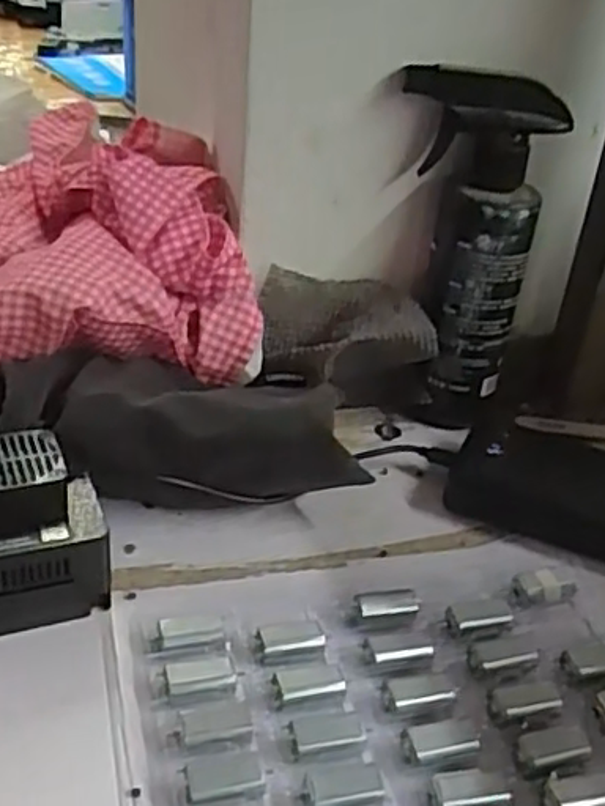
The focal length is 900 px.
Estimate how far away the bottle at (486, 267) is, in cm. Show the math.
Edge pixels: (446, 66), (466, 427)
Actual size ≈ 20.8 cm
Size in the image = √((466 - 446)² + (427 - 66)²) = 362 px
Depth = focal length · actual size / size in the image = 900 · 20.8 / 362 = 51.7 cm
